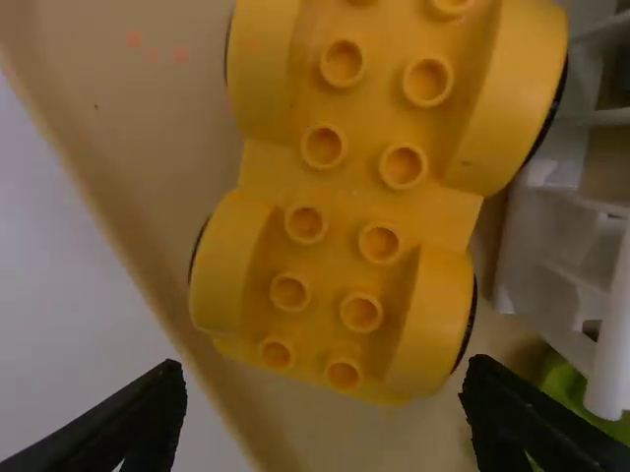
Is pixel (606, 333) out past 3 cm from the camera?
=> Yes
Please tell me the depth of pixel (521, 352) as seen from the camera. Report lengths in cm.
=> ~11.0 cm
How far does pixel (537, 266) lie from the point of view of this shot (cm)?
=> ~9.0 cm
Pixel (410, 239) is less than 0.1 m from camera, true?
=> Yes
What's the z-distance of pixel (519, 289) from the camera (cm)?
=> ~9.6 cm
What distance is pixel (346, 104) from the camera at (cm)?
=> ~6.6 cm
